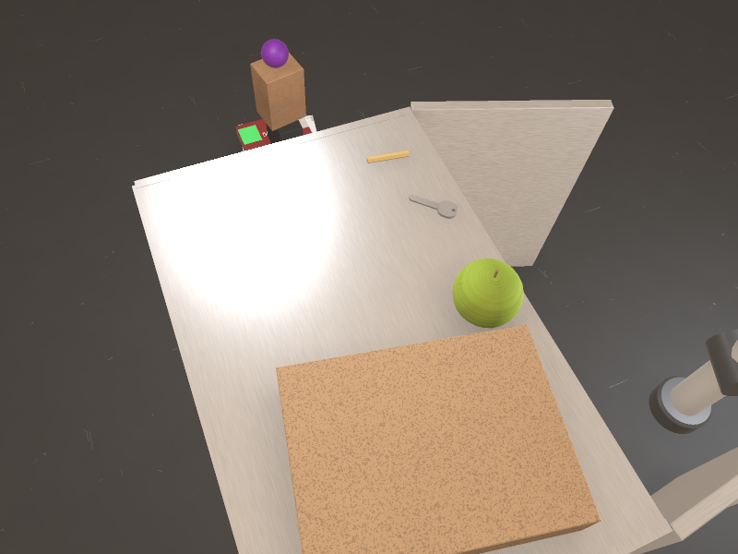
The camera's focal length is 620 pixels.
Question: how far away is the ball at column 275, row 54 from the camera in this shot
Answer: around 88.2 cm

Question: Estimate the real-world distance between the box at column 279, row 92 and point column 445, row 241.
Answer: around 44.5 cm

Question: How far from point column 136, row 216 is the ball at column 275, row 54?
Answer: around 36.7 cm

